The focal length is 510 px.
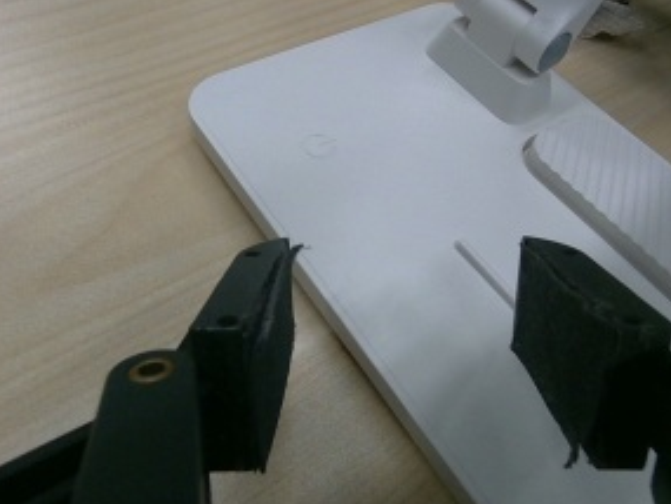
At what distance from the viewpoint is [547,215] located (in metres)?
0.143

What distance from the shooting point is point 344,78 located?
0.168 m

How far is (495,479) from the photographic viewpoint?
0.102 m

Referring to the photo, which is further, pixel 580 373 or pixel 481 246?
pixel 481 246

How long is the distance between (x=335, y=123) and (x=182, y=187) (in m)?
0.049

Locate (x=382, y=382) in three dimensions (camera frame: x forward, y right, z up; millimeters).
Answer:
(113, 11, -29)

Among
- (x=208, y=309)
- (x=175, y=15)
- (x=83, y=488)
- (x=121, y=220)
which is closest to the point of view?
(x=83, y=488)

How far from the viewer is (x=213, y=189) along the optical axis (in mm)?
154

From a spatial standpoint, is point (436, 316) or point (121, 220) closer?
point (436, 316)

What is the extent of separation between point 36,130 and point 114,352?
81 millimetres

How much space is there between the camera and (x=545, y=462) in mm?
104

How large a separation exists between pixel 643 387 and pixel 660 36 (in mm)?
252

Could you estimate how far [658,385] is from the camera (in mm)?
61

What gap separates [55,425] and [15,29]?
0.149m

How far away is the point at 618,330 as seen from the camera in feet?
0.200

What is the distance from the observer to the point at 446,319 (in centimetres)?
12.2

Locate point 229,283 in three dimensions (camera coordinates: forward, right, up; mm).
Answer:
(84, -17, -5)

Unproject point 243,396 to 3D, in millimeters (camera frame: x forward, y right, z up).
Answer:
(72, -13, -20)

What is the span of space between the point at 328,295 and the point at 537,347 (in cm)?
5.3

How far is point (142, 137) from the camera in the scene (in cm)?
16.3

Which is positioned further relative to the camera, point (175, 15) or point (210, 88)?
point (175, 15)

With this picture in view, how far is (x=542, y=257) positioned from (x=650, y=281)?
7.1 cm

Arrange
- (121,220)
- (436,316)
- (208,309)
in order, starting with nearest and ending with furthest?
(208,309) < (436,316) < (121,220)
